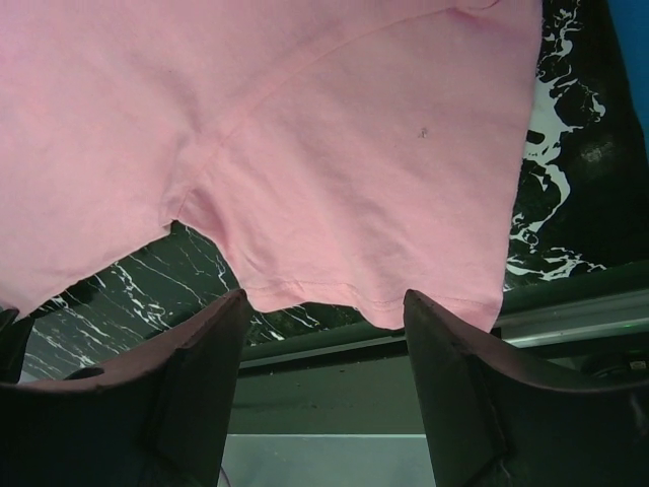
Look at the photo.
Is the pink cloth at pixel (339, 139) less than 0.033 m away from the gripper tips or not? Return a boolean. Answer: False
